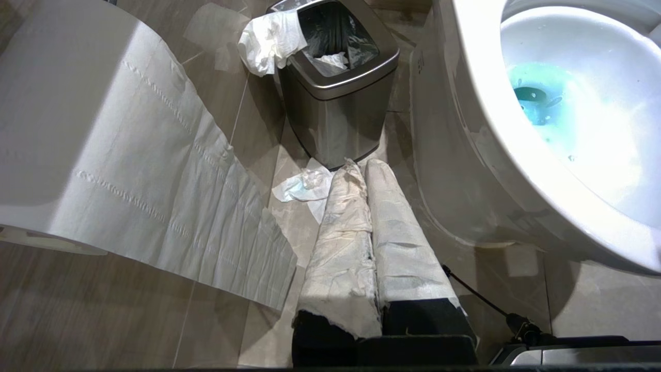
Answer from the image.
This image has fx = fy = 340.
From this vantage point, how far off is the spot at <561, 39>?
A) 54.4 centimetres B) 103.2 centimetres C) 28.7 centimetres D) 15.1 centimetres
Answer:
A) 54.4 centimetres
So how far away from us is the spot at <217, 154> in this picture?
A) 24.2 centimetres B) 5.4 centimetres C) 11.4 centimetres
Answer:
A) 24.2 centimetres
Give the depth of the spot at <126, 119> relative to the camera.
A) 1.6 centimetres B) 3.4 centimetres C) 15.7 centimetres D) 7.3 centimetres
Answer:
C) 15.7 centimetres
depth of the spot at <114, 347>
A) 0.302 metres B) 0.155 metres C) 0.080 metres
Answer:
A) 0.302 metres
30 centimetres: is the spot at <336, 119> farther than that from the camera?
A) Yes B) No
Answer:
A) Yes
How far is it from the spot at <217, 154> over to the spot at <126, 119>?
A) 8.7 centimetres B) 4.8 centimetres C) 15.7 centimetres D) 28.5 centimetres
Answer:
A) 8.7 centimetres
